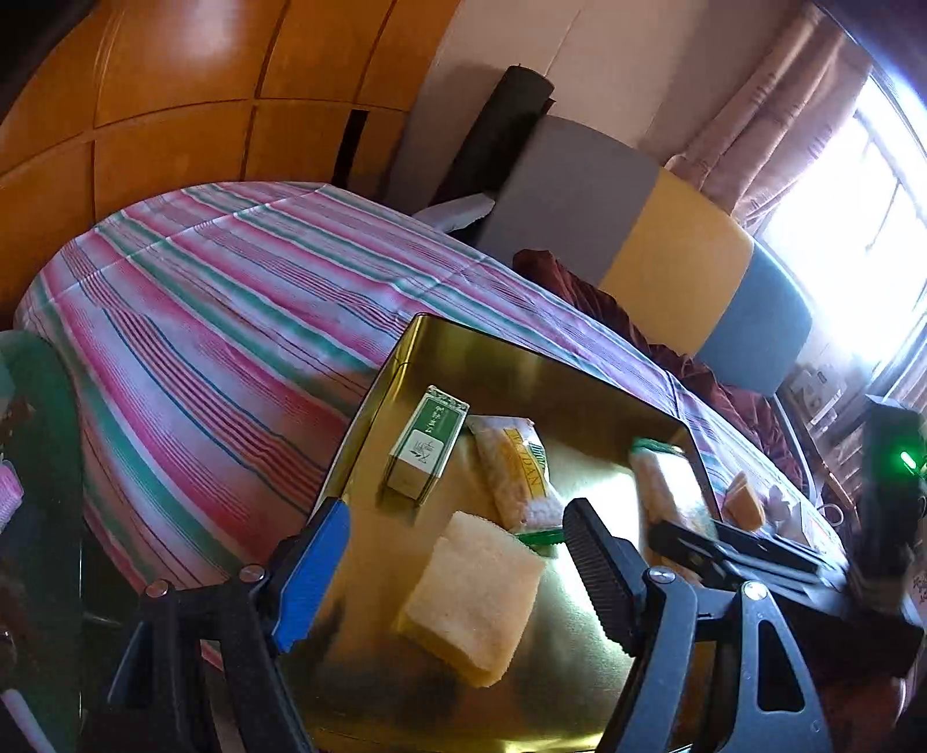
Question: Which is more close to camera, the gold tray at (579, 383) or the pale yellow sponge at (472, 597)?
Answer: pale yellow sponge

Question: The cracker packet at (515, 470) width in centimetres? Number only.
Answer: 4.4

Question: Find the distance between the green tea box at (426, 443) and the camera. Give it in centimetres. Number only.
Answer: 20.6

